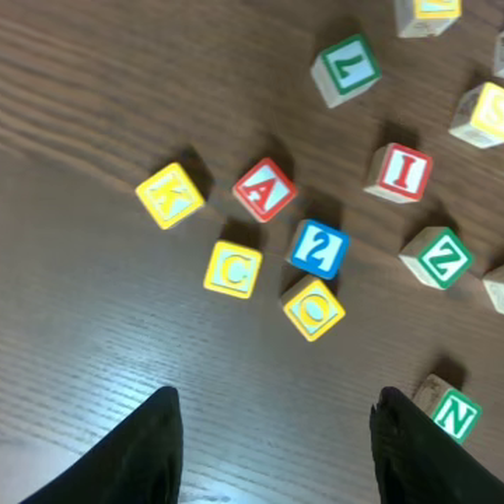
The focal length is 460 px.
<question>With a barrier placed midway between the green-faced cube located at column 346, row 74 and the yellow block located at column 168, row 195, which side of it in the image, left or right, would the arm reach to grab the green-faced cube located at column 346, row 74?</question>
<answer>right</answer>
<question>To grab the green-faced cube located at column 346, row 74 from the side while staying clear of the yellow block located at column 168, row 195, approach from its left or right side, camera's view?</question>
<answer>right</answer>
<question>Counting pixel rows from the top of the image, which of the yellow block located at column 168, row 195 or the green-faced cube located at column 346, row 74 has the lower row index?</question>
<answer>the green-faced cube</answer>
